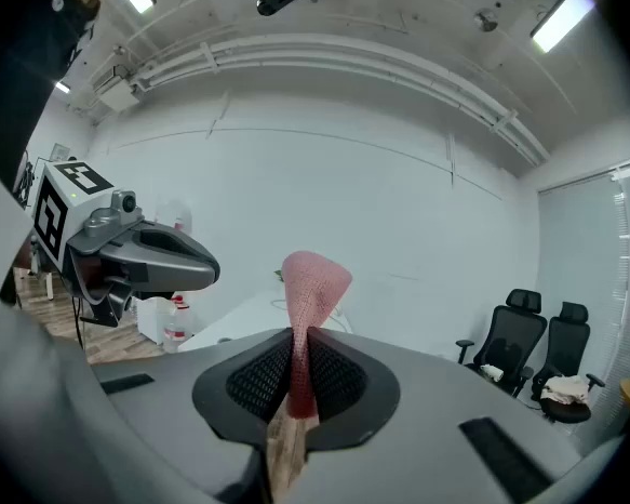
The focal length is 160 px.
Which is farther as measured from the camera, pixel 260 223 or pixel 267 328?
pixel 260 223

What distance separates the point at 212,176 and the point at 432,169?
2.074 metres

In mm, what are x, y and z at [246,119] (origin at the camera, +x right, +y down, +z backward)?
(-664, -1316, -1276)

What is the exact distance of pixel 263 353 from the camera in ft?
0.232

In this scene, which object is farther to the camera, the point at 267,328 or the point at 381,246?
the point at 381,246

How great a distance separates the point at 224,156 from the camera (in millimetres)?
1281

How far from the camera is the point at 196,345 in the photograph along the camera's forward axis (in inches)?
15.37

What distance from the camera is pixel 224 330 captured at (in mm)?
526

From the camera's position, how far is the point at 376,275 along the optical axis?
1.277 m

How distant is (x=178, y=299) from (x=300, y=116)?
1996 mm

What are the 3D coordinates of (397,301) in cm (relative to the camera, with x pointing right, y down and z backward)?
(68.9, 41.3, -127.6)

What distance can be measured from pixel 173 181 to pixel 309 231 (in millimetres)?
1545

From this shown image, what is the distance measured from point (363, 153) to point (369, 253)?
2.870 feet

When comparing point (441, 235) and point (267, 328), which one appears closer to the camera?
point (267, 328)

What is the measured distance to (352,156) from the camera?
127.5cm

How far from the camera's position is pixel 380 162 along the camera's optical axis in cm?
127.4

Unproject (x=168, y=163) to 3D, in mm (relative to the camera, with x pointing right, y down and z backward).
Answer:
(-1623, -976, -1290)

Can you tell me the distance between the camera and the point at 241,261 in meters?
1.284

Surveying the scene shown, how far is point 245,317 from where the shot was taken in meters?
0.683

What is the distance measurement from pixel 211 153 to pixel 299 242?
1265 millimetres

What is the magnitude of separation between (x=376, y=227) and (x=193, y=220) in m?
1.623
